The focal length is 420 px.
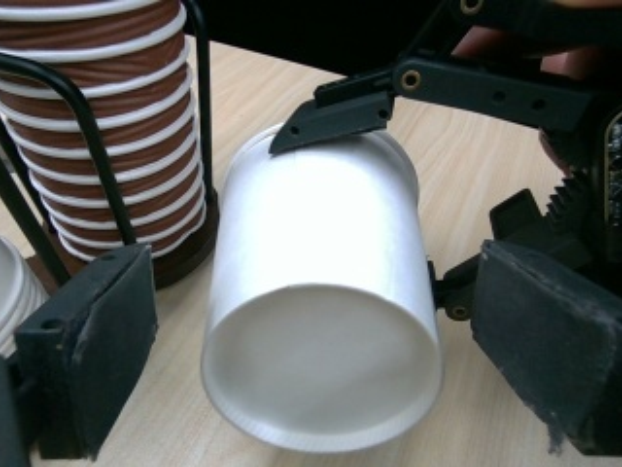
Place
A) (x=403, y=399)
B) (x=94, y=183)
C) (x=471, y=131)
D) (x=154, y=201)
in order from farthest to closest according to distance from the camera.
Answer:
1. (x=471, y=131)
2. (x=154, y=201)
3. (x=94, y=183)
4. (x=403, y=399)

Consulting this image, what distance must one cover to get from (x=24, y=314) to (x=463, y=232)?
0.808ft

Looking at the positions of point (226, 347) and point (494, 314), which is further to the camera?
point (494, 314)

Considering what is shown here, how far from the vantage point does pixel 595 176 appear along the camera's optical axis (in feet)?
0.329

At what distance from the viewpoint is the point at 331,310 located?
0.260 ft

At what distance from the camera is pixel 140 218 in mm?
202

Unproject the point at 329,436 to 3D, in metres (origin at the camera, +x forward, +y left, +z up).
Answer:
(0.111, -0.005, -0.053)

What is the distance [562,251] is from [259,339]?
0.086 metres

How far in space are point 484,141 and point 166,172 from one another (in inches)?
10.46

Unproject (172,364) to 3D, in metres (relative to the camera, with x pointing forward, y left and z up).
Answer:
(0.201, 0.068, -0.064)

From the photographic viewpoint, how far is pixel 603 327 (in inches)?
3.02

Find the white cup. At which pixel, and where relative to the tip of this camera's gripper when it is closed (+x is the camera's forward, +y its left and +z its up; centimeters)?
(321,312), offset (-3.4, 0.0, -0.7)

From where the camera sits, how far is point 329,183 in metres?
0.098

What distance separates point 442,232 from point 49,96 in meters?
0.229

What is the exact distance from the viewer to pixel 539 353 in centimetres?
9.3

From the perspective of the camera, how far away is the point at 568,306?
0.276 ft

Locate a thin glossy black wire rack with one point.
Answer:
[88, 137]

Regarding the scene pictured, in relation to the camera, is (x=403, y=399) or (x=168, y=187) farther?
(x=168, y=187)

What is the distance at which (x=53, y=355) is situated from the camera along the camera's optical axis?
0.071 m
